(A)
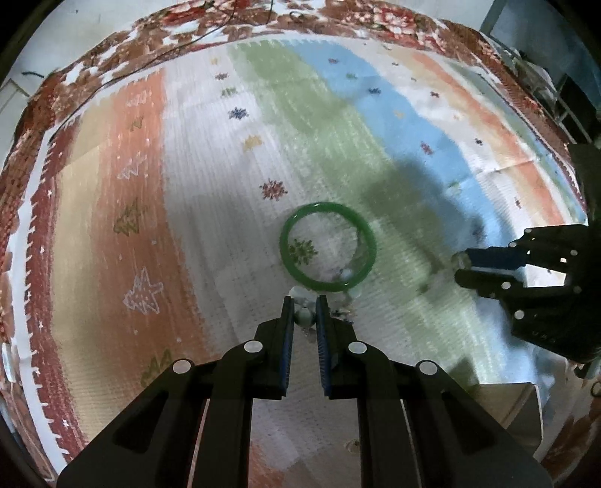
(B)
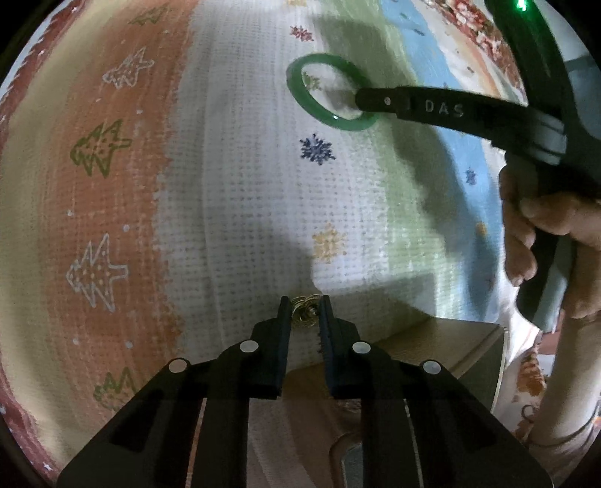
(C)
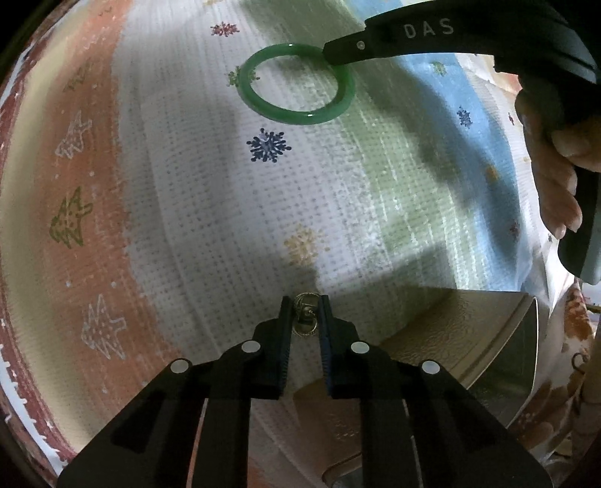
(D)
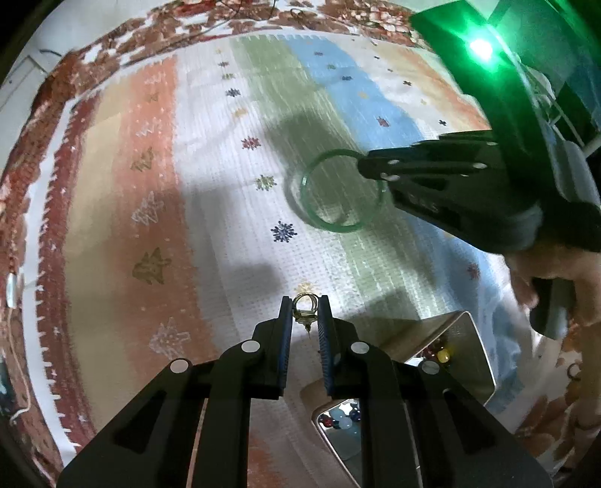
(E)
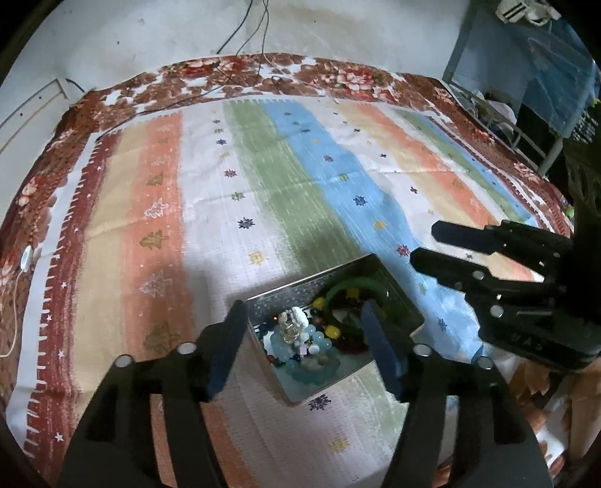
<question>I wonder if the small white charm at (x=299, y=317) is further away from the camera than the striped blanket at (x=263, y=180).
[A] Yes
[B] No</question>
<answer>B</answer>
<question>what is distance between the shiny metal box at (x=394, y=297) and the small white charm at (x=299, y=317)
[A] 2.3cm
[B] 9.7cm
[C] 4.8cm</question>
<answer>B</answer>
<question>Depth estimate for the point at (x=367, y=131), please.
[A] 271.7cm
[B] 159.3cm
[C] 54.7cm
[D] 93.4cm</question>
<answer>C</answer>
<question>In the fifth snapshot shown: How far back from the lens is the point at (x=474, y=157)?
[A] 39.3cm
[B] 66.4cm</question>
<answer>B</answer>
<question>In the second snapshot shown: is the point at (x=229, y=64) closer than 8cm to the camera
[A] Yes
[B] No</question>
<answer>B</answer>
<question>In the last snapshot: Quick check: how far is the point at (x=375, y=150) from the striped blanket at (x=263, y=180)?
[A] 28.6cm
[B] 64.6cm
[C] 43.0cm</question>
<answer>A</answer>
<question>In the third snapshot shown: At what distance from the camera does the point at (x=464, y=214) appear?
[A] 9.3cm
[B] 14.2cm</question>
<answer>B</answer>
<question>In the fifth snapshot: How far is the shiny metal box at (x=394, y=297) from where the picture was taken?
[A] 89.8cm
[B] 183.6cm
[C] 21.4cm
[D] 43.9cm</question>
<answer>C</answer>
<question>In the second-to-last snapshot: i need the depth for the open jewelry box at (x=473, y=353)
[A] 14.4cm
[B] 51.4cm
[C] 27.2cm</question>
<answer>A</answer>
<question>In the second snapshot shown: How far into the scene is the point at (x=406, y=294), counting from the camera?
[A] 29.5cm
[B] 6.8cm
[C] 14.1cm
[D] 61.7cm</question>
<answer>C</answer>
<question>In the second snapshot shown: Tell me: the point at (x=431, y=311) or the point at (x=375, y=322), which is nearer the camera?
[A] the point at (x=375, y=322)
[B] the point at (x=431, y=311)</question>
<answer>A</answer>
